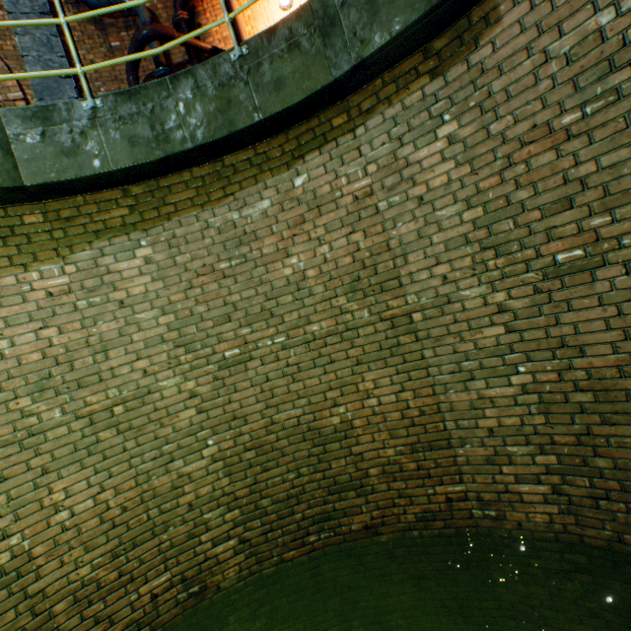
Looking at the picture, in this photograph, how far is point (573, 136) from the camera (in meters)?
2.18

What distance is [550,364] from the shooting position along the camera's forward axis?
2.55 metres

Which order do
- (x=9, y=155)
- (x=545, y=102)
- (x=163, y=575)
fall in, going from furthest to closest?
(x=163, y=575) → (x=9, y=155) → (x=545, y=102)

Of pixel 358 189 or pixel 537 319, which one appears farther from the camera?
pixel 358 189

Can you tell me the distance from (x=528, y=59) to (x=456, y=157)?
2.34 feet

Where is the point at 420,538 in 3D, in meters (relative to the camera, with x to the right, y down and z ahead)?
(1.10, 2.33, 3.30)

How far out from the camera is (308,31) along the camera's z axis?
267 centimetres

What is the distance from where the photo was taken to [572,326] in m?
2.41

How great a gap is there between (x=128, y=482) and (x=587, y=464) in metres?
4.11

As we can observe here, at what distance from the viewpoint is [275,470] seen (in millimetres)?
3412

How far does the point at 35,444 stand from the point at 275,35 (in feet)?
13.9

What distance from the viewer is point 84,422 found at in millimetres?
3020

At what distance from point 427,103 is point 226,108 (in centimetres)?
179

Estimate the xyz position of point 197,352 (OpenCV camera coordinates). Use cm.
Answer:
(-125, 39, 334)

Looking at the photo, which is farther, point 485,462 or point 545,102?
point 485,462

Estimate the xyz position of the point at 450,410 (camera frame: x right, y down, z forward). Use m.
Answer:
(1.29, 0.91, 3.03)

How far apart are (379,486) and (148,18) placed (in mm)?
8709

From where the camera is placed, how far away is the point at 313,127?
3086 millimetres

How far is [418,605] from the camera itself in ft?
11.1

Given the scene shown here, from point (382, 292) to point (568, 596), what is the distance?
321 centimetres

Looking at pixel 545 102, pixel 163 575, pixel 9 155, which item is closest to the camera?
pixel 545 102

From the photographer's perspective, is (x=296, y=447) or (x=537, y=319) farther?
(x=296, y=447)

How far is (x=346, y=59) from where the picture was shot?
2.58 meters
